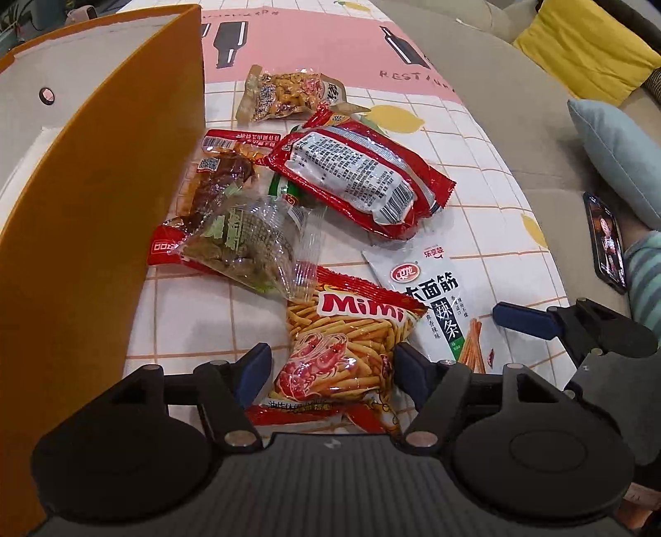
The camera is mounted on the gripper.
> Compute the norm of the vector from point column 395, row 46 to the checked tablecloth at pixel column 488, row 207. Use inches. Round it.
12 inches
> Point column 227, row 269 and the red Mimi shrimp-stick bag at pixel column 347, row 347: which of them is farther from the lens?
point column 227, row 269
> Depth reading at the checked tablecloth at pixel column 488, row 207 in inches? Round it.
10 inches
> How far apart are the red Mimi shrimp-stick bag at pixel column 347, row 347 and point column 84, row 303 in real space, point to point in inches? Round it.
5 inches
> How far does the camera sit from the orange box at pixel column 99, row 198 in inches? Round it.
4 inches
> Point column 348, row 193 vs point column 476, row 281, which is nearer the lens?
point column 348, row 193
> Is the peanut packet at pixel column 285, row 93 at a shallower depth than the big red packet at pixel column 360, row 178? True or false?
false
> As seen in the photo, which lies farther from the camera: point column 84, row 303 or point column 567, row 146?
point column 567, row 146
